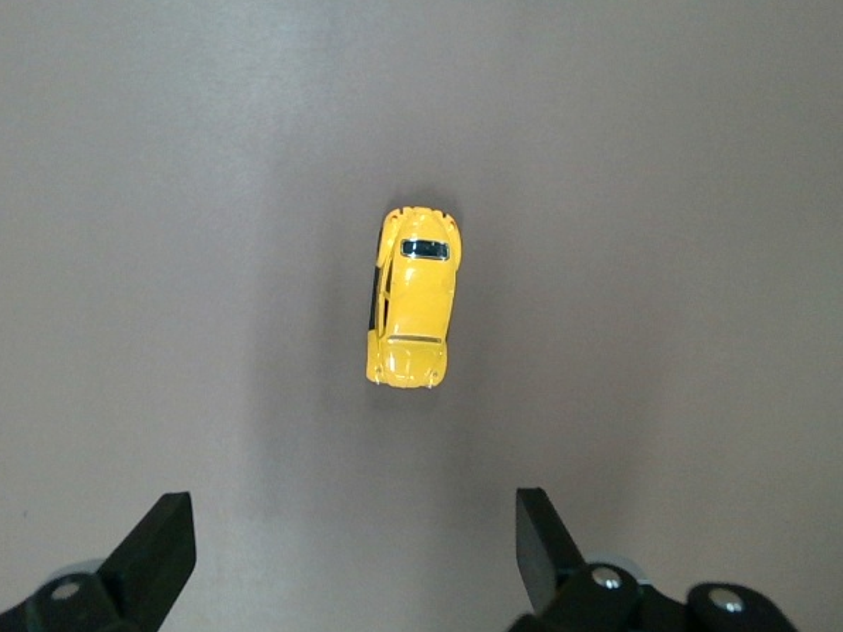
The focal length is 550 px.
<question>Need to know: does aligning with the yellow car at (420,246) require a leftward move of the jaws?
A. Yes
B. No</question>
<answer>B</answer>
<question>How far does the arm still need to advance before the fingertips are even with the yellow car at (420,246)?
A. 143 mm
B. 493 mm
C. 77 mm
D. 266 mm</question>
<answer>A</answer>
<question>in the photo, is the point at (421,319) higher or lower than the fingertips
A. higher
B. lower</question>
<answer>A</answer>
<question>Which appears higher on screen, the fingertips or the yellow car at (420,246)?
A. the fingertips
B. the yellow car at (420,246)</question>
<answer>B</answer>
